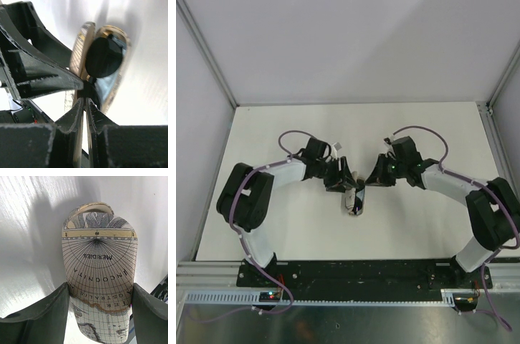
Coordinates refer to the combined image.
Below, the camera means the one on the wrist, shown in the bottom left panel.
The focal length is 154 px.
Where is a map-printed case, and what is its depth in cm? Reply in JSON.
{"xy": [99, 262], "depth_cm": 11.9}
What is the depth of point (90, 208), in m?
0.13
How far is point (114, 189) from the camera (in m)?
0.17
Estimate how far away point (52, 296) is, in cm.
10.7
